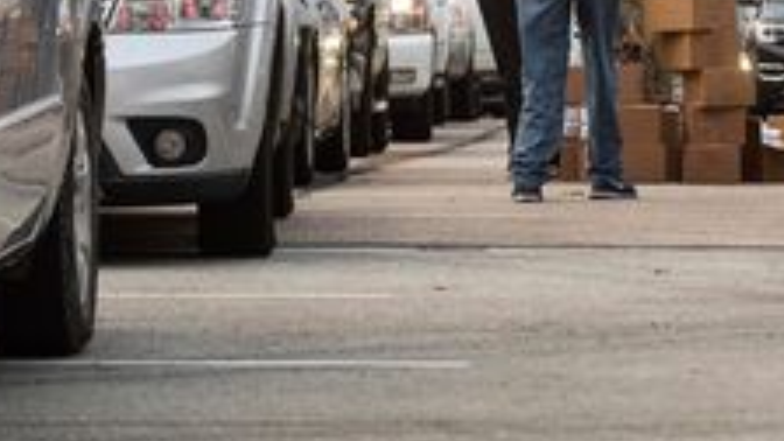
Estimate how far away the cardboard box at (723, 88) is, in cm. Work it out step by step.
Endpoints: (682, 88), (754, 88)
Real span ≈ 36.0 cm
Span in the image = 754 − 682 = 72 px
Focal length ≈ 5190 px
Distance = focal length × real span ÷ span in the image = 5190 × 36.0 ÷ 72 = 2595.0 cm
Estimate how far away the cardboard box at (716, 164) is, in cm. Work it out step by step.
Endpoints: (681, 164), (743, 164)
Real span ≈ 31.1 cm
Span in the image = 743 − 681 = 62 px
Distance = focal length × real span ÷ span in the image = 5190 × 31.1 ÷ 62 = 2603.4 cm
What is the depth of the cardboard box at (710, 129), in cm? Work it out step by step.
Endpoints: (682, 126), (746, 126)
Real span ≈ 32.2 cm
Span in the image = 746 − 682 = 64 px
Distance = focal length × real span ÷ span in the image = 5190 × 32.2 ÷ 64 = 2611.2 cm
